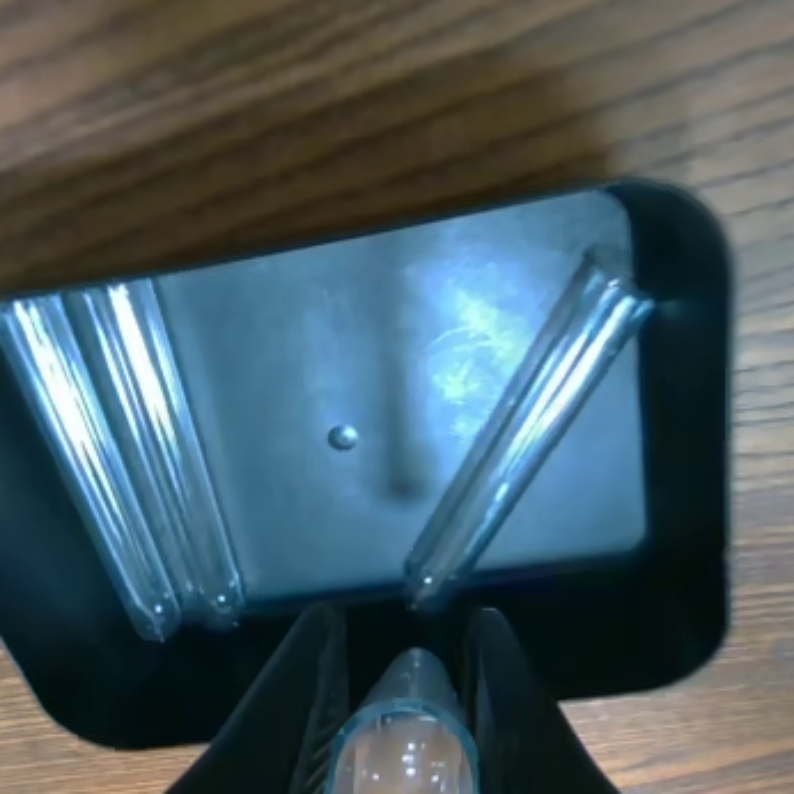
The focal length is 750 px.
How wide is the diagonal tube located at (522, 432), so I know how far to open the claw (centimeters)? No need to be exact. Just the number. 2
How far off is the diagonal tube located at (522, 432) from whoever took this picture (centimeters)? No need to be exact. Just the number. 20
